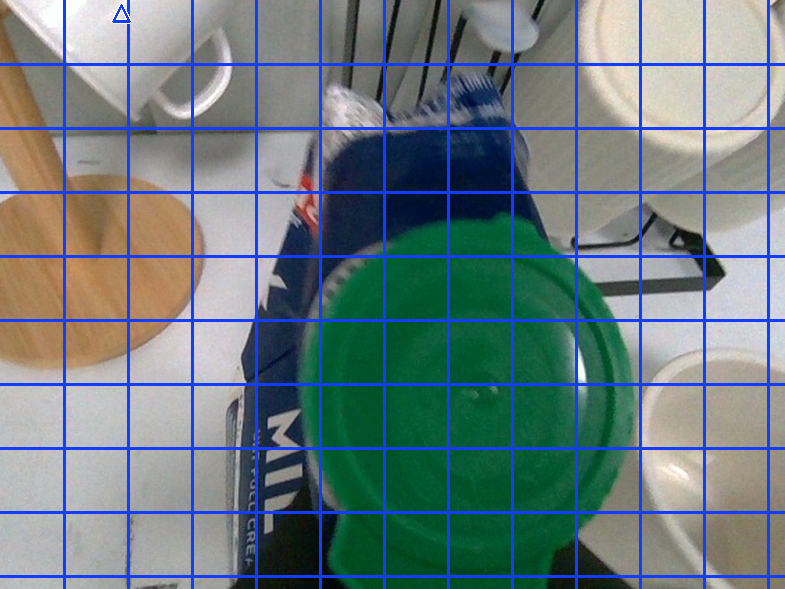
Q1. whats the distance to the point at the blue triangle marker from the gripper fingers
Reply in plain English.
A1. It's 16.9 cm.

